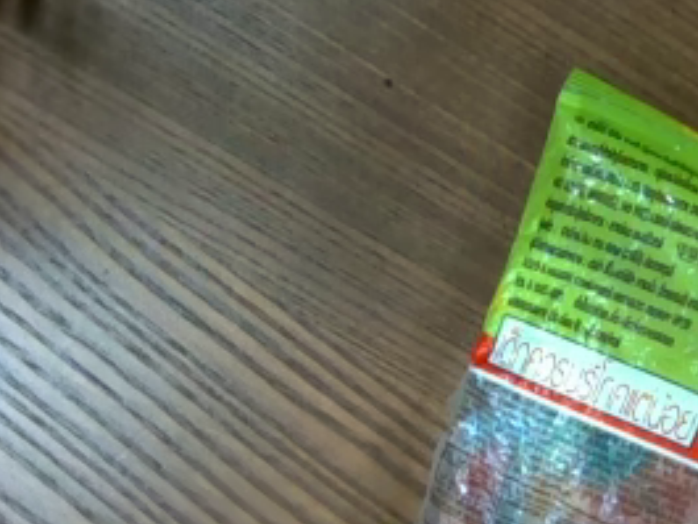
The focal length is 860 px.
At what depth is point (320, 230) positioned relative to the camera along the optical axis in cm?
21.7

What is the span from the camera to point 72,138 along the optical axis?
22.5cm

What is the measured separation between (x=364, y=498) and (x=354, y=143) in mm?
92

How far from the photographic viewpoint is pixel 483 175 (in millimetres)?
207

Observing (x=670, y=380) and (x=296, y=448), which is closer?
(x=670, y=380)

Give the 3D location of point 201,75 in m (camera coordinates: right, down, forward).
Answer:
(-0.035, -0.046, 0.217)

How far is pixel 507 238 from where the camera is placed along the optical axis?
20.8cm

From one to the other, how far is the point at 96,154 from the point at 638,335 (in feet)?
0.459

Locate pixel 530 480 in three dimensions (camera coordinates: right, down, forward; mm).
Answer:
(43, 51, 196)

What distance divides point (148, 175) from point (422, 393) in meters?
0.088

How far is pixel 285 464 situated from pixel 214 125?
3.50 inches

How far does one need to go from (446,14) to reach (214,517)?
143 millimetres

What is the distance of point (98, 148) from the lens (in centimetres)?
22.4

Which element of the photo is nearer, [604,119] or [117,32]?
[604,119]

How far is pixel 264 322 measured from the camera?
22.3cm

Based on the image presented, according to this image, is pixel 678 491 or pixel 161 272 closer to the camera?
pixel 678 491

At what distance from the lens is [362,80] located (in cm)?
21.0

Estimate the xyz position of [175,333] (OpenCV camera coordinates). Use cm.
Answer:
(-4.4, 1.8, 22.8)

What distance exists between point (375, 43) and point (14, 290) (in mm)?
113

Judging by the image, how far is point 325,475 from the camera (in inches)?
8.89

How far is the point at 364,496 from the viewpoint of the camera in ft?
0.737
